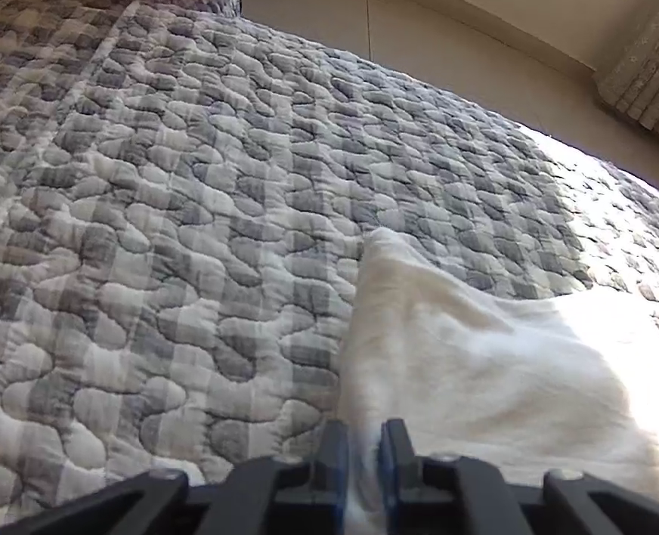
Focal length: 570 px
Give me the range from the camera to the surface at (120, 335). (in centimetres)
19.4 centimetres
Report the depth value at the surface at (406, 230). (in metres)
0.301 metres
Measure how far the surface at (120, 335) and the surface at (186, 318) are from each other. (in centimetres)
2.8 centimetres
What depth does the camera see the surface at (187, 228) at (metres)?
0.243 metres
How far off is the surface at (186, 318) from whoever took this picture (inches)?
8.4 inches
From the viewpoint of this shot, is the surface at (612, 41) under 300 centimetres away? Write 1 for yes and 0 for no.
1
